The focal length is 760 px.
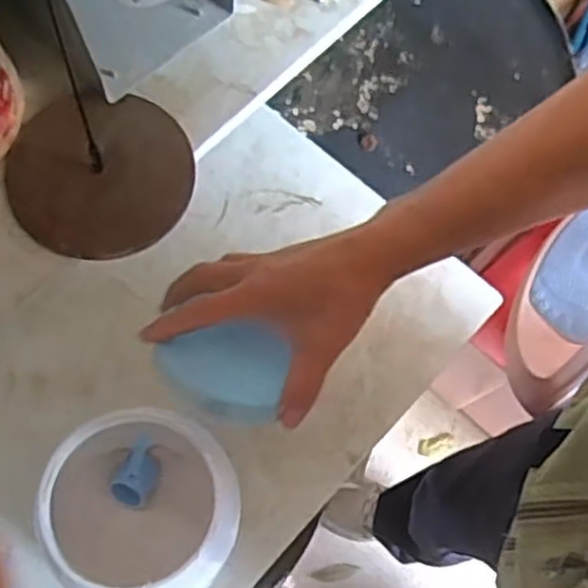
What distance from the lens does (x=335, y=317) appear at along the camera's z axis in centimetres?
47.3

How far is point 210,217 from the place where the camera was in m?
0.737

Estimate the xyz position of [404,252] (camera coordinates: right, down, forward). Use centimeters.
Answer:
(6.6, -2.4, 46.5)

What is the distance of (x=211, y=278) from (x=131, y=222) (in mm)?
106

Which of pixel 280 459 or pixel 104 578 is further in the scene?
pixel 280 459

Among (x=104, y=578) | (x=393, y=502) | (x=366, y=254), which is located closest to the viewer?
(x=366, y=254)

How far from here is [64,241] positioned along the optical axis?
0.588 m

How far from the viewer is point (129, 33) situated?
2.074 feet

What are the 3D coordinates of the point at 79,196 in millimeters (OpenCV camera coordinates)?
(-170, -77, 602)

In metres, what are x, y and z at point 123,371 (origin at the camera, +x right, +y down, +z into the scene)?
(-0.153, 0.069, 0.678)

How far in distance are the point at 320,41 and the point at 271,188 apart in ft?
0.475

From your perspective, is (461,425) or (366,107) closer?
(366,107)

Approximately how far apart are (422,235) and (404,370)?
241mm

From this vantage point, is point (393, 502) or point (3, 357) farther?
point (393, 502)

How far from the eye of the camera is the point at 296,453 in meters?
0.651

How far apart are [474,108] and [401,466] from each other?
2.386 feet

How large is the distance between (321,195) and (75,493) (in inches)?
14.26

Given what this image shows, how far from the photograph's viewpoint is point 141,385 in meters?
0.678

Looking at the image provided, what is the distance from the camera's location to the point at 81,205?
1.967 ft

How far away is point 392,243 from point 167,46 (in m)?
0.303

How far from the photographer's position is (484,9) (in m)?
0.937

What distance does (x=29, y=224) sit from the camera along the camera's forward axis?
0.592 metres

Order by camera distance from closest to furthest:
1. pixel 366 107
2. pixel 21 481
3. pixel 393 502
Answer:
pixel 21 481, pixel 366 107, pixel 393 502
